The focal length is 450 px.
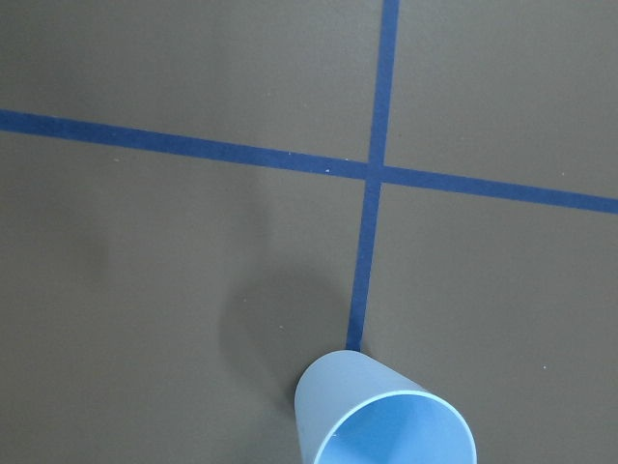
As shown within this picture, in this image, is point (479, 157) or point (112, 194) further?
point (479, 157)

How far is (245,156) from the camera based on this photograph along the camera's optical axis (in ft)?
0.808

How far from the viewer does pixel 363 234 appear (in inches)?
10.48

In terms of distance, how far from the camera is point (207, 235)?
245mm

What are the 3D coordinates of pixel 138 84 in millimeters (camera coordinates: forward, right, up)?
(231, -88, 77)

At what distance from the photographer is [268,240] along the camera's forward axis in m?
0.253

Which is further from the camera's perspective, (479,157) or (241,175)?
(479,157)

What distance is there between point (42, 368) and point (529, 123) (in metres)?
0.317

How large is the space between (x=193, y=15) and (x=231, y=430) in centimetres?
22.9

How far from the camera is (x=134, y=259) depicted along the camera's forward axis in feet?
0.781

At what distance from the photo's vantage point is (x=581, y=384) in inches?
12.34

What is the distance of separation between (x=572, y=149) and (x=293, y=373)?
0.231m

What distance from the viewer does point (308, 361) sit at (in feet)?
0.870

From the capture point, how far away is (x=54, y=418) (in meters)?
0.236

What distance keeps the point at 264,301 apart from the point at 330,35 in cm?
15.4

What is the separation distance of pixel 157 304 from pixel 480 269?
0.645 feet

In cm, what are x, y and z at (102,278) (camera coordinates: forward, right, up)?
(23.5, -10.8, -2.4)

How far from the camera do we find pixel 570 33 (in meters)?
0.286

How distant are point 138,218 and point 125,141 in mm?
40

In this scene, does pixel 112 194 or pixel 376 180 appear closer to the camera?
pixel 112 194

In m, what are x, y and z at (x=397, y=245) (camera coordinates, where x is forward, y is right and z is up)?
(0.272, 0.054, -0.007)
